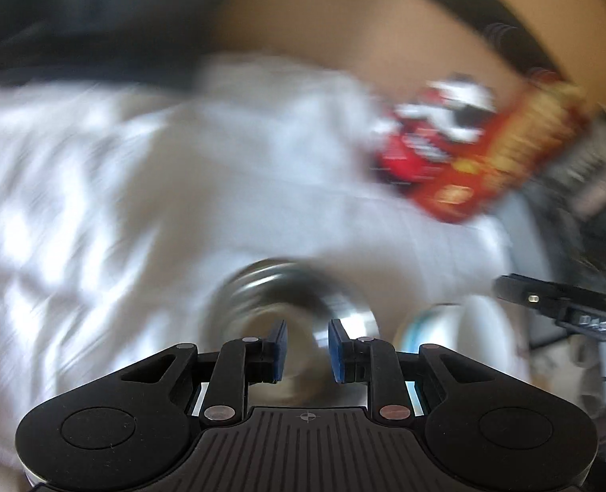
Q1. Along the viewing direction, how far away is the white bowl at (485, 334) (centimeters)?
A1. ~31.2 centimeters

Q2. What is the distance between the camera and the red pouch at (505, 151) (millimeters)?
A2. ~360 millimeters

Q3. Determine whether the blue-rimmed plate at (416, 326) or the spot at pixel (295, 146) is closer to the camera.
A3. the blue-rimmed plate at (416, 326)

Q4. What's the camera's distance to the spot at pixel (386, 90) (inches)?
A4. ~17.7 inches

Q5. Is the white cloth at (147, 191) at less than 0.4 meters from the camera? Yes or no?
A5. yes

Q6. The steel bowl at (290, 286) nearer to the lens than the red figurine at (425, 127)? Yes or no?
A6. yes

